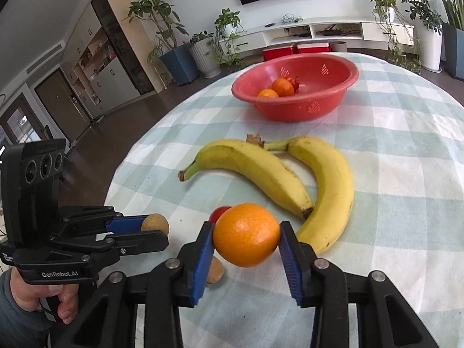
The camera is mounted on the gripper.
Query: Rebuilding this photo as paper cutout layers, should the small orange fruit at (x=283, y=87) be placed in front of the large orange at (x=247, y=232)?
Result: no
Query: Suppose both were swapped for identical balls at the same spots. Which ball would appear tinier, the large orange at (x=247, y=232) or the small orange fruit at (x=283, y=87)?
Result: the small orange fruit
